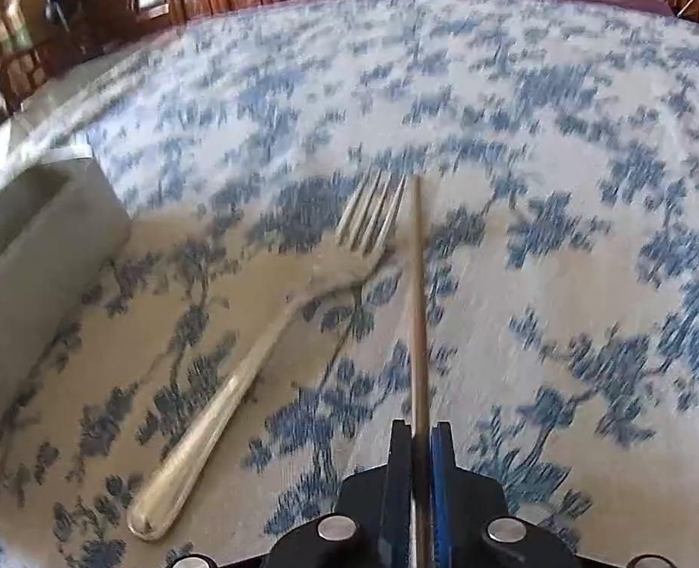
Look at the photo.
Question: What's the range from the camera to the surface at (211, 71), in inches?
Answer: 18.4 in

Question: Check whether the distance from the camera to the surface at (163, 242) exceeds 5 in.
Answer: yes

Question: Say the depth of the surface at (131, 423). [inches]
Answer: 6.7 in

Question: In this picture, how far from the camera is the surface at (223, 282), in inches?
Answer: 8.4 in

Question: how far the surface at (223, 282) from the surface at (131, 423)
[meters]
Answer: 0.077 m

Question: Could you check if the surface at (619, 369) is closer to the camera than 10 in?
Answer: yes

